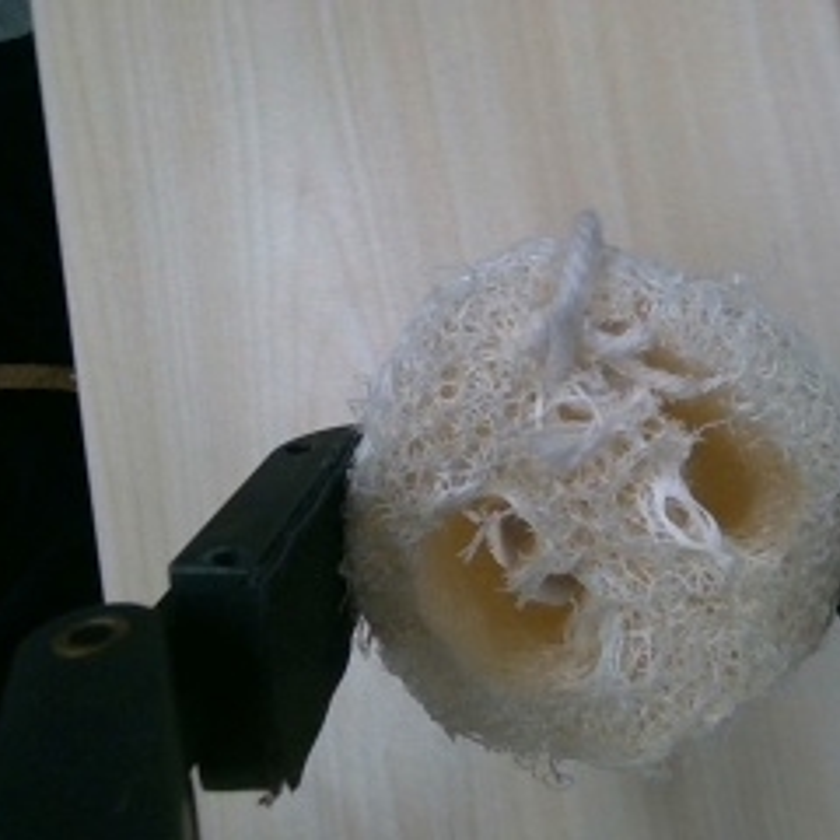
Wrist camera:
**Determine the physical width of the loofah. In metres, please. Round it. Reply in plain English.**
Roughly 0.06 m.

